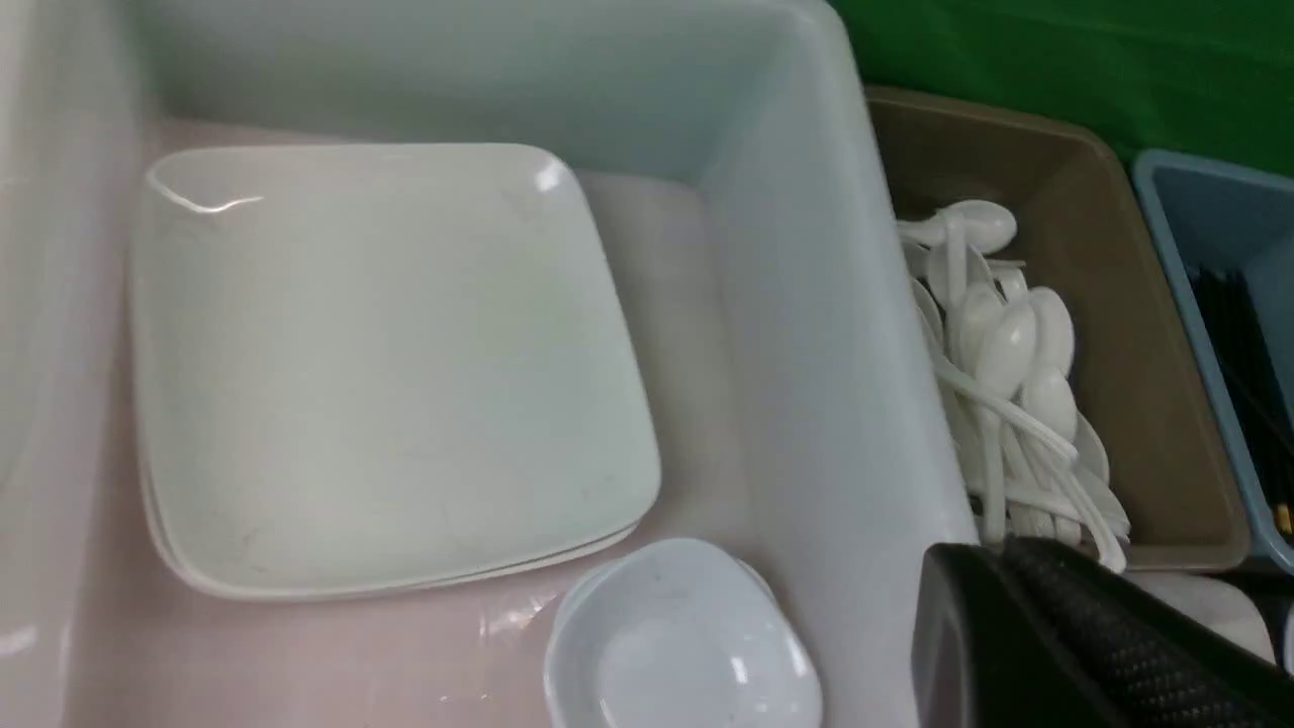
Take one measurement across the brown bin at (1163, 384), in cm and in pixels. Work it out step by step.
Real span ≈ 33.3 cm
Opposite edges: (950, 98), (1248, 550)
Span in pixels = √((1248 - 950)² + (550 - 98)²) = 541 px
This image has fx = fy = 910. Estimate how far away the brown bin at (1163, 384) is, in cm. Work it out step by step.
Depth = focal length · real span / span in pixels = 910 · 33.3 / 541 = 56.0 cm
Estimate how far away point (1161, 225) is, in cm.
63.8
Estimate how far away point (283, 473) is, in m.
0.43
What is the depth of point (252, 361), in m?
0.45
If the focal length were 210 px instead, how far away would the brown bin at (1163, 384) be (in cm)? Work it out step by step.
Depth = focal length · real span / span in pixels = 210 · 33.3 / 541 = 12.9 cm
